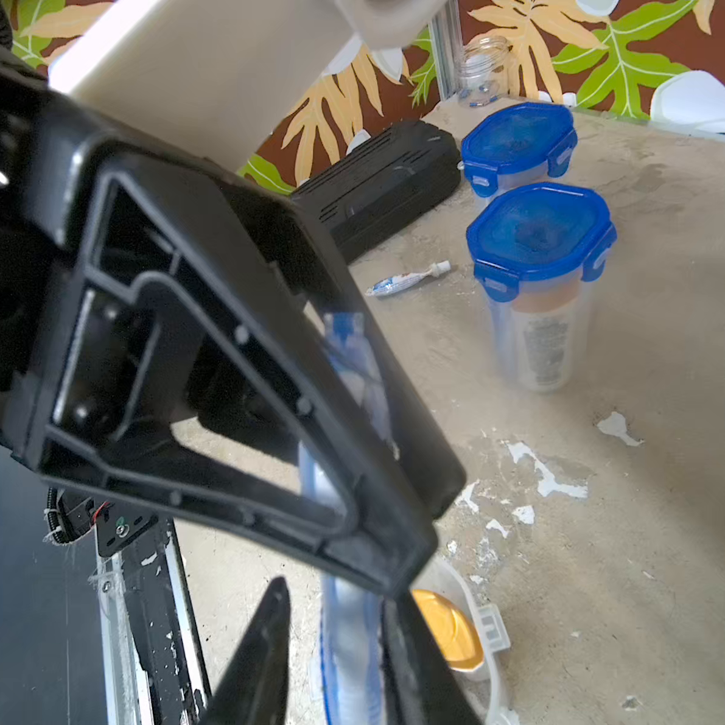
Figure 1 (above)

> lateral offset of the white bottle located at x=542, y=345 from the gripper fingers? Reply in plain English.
The lateral offset of the white bottle located at x=542, y=345 from the gripper fingertips is 6.3 in to the right.
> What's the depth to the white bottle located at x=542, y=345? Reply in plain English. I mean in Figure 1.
The camera sees the white bottle located at x=542, y=345 at a depth of 12.3 in.
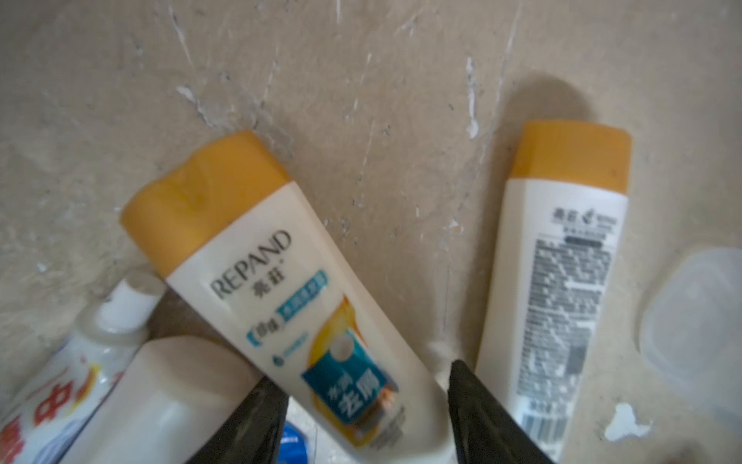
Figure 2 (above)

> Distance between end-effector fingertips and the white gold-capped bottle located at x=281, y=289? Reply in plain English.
The white gold-capped bottle located at x=281, y=289 lies roughly 1.9 in from the fingertips.
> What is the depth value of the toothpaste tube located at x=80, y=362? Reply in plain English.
The toothpaste tube located at x=80, y=362 sits 2.8 in from the camera.
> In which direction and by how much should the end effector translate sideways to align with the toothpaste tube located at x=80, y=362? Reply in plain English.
Laterally, the toothpaste tube located at x=80, y=362 lies away from the gripper tips by 3.1 in to the left.
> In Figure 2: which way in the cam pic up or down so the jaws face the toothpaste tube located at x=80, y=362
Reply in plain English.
To aim directly at the toothpaste tube located at x=80, y=362, the end effector must shift, in its own camera frame, up.
